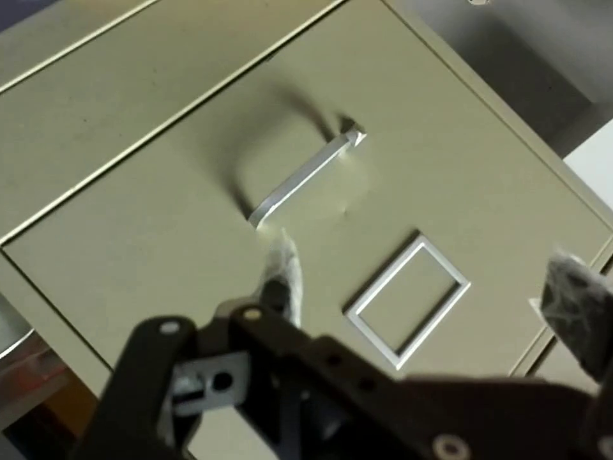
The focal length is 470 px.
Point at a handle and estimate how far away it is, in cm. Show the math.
Location: (347, 141)
Endpoints: (248, 222), (361, 128)
Span in the image = sqrt((361 - 248)^2 + (222 - 128)^2) = 147 px
Actual span: about 12.3 cm
Depth = focal length * actual span / span in the image = 470 * 12.3 / 147 = 39.3 cm
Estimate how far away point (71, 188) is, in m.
0.33
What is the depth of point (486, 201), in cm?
40.6
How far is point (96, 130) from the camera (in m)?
0.34
